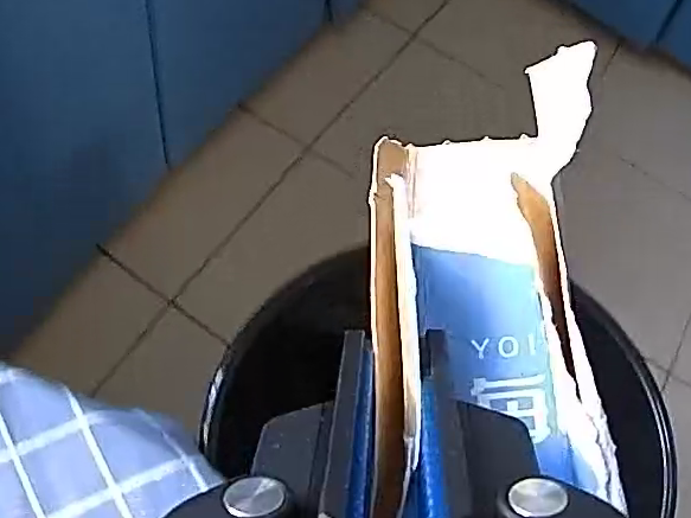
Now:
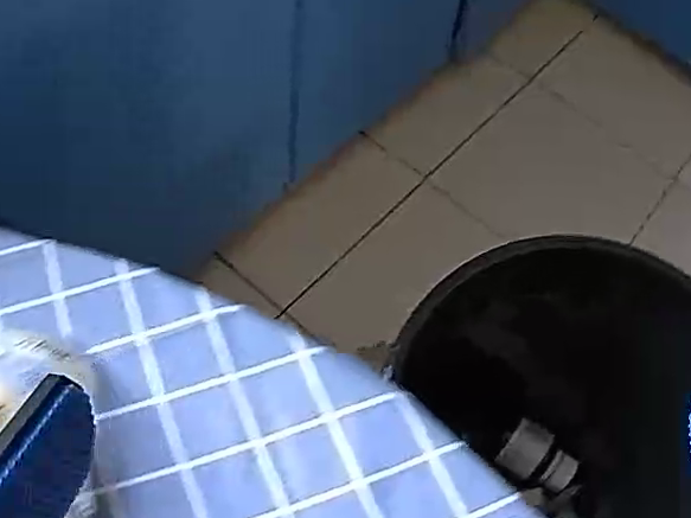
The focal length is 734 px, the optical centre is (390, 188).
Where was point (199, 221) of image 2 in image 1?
[72, 219]
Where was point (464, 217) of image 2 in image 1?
[350, 186]
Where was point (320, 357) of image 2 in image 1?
[100, 426]
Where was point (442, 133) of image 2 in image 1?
[323, 99]
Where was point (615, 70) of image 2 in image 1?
[503, 18]
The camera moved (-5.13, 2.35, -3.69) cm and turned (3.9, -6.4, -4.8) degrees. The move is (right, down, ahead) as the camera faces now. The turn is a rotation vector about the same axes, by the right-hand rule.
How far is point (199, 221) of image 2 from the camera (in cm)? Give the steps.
Same point in image 1: (72, 219)
Lens distortion: too large to triangulate
Depth: about 84.0 cm
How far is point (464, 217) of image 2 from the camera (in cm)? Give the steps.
Same point in image 1: (350, 186)
Lens distortion: small
Without the rotation = (350, 186) rotated by (-3.9, 6.4, 4.8) degrees = (430, 236)
Disparity in x = 430 - 464 = -34 px
Pixels from centre = 430 - 390 = 40 px
Depth = (focal length * move right - pixels from centre * move ahead) / disparity = (734 * (-5.13) - 40 * (-3.69)) / (-34) = (-3765.42 - (-147.6)) / (-34) = -3617.82 / (-34) = 106.4 cm
